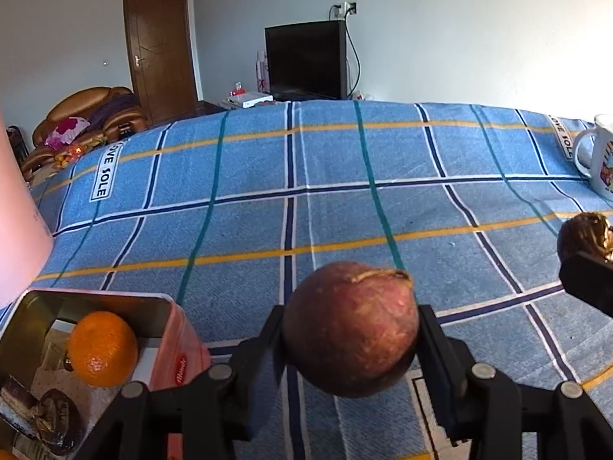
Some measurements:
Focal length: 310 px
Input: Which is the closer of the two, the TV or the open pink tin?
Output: the open pink tin
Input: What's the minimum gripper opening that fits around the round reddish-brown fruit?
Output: 4.4 cm
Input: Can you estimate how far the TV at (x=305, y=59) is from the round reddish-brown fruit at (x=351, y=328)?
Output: 176.8 cm
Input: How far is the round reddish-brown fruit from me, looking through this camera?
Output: 8.5 cm
